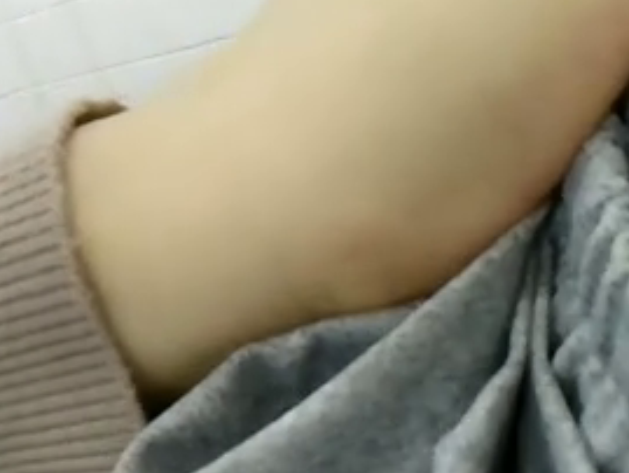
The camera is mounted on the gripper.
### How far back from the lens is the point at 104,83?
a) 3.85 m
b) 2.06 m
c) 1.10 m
b

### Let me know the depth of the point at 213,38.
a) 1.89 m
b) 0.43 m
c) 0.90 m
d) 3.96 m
a

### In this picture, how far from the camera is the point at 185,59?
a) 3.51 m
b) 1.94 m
b

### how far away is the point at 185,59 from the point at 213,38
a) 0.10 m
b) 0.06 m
a

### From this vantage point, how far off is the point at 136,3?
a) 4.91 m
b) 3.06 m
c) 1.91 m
c

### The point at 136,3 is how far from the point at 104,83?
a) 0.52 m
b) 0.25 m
b

